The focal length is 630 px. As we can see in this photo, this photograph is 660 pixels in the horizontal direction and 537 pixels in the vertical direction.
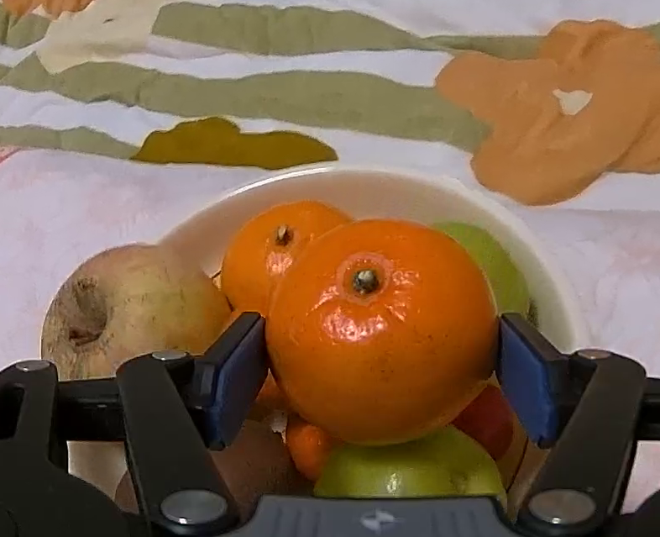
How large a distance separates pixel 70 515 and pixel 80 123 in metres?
0.81

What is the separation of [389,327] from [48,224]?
29.6 centimetres

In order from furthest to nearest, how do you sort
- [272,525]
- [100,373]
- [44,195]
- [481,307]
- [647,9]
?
[647,9] → [44,195] → [100,373] → [481,307] → [272,525]

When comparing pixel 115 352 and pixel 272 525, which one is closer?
pixel 272 525

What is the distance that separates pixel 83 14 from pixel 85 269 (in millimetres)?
874

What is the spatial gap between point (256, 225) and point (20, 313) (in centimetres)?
16.7

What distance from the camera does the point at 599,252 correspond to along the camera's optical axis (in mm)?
254

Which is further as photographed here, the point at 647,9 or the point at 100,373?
the point at 647,9

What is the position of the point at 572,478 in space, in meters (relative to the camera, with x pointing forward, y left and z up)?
(0.065, -0.027, -0.025)

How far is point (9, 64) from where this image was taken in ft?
3.06

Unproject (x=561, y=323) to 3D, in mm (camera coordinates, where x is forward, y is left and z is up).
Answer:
(206, -79, -21)

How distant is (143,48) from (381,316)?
798 millimetres

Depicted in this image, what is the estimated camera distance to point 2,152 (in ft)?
1.41

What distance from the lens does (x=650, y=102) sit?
0.52m

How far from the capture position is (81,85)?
2.689ft

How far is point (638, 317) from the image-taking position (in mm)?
230

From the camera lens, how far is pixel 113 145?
718 millimetres

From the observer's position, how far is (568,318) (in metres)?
0.20

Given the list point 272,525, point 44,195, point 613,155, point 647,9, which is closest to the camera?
point 272,525

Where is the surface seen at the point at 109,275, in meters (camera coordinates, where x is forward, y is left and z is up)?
(0.206, 0.075, -0.004)

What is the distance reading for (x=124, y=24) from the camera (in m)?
0.85

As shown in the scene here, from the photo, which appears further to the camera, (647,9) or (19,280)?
(647,9)

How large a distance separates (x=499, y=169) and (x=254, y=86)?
309 mm
